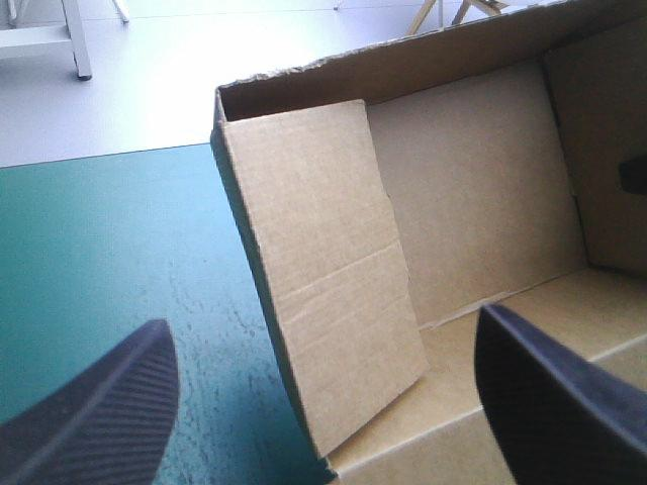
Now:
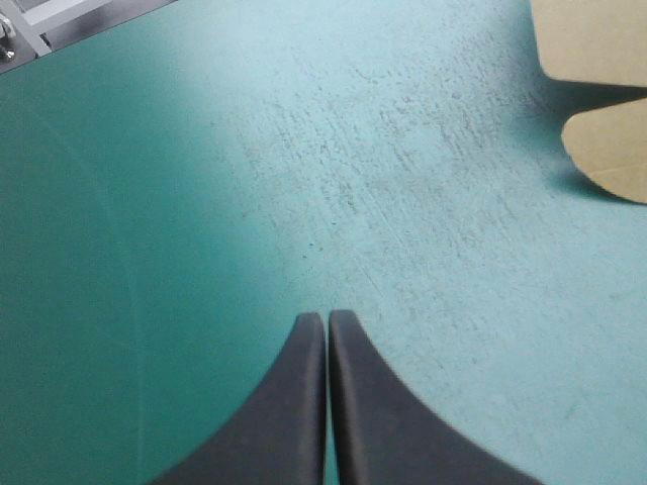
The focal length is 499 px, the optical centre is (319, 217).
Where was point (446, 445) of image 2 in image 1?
on the gripper
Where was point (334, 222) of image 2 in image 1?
out of view
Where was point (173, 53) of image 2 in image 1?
[25, 231]
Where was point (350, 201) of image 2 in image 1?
out of view
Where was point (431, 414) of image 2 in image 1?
on the gripper
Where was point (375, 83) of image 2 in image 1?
[251, 336]
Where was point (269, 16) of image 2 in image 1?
[154, 215]
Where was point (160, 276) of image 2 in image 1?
out of view
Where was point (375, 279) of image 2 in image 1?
out of view
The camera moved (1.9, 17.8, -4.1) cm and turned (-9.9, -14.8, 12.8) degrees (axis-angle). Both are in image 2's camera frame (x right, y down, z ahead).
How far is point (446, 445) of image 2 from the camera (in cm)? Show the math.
Same point in image 1: it moves with the camera, so can't triangulate
Depth ≈ 6.5 cm
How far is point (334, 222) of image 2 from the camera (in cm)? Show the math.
Same point in image 1: out of view, so can't triangulate
Depth ≈ 47.8 cm
